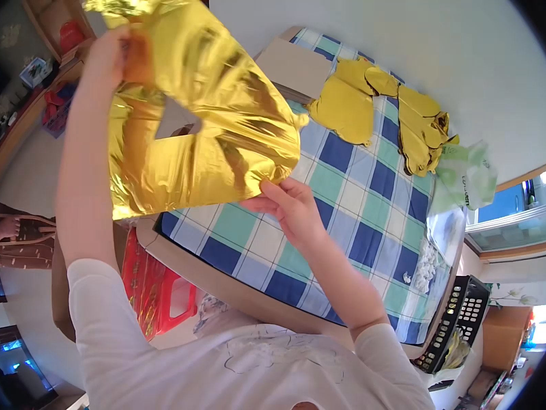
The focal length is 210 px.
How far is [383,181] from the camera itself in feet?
1.618

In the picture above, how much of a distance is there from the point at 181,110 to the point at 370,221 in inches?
17.72

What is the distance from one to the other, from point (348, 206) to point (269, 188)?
259mm

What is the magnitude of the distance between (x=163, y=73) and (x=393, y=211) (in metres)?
0.556

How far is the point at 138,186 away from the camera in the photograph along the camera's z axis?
0.840 ft

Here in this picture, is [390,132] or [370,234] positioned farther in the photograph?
[390,132]

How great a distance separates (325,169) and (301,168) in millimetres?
58

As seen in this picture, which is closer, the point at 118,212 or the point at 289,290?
the point at 118,212

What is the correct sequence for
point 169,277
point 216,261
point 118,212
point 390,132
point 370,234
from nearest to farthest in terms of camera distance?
point 118,212
point 216,261
point 370,234
point 390,132
point 169,277

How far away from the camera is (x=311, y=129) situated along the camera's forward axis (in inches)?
19.08

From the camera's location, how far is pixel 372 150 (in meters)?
0.504

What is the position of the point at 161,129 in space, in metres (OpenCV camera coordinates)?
(-0.145, -0.099, 0.235)

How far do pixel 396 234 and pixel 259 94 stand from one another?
0.462 metres

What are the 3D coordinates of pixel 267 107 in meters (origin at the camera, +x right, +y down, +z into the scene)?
(-0.005, -0.116, 0.232)

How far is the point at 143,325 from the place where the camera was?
46.5 cm

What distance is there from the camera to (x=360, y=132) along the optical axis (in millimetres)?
505

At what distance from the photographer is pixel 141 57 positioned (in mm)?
183

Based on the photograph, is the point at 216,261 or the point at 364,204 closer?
the point at 216,261

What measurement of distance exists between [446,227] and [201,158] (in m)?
0.713

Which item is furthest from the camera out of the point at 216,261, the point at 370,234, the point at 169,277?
the point at 169,277

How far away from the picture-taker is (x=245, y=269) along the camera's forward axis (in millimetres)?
398

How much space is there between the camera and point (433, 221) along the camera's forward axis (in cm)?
47.8

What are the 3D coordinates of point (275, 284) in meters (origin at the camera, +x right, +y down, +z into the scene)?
(0.005, 0.159, 0.402)
